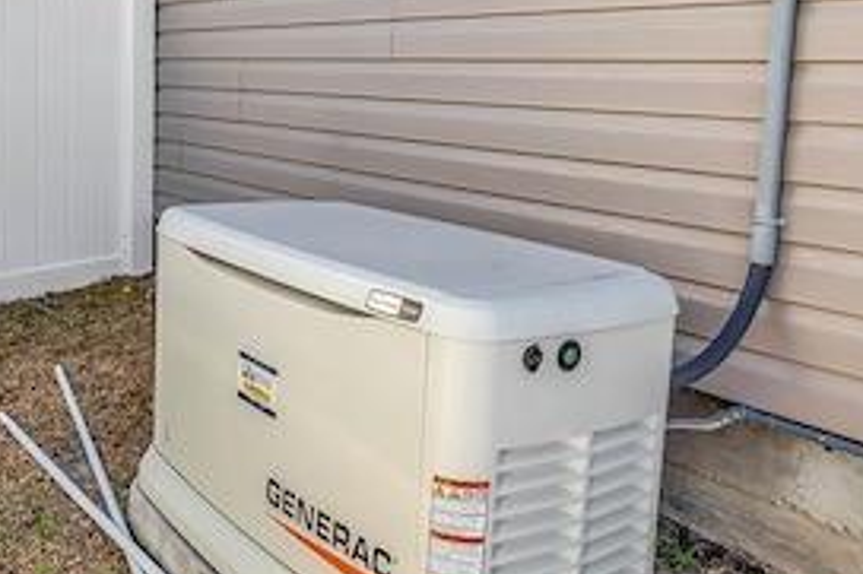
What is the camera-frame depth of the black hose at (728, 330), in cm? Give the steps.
Edge pixels: (770, 265), (674, 394)
True size across the line of sight ≈ 38.5 cm
Size in the image = √((770 − 674)² + (394 − 265)²) = 161 px
Focal length ≈ 1220 px
Depth = focal length × true size / size in the image = 1220 × 38.5 / 161 = 291.7 cm
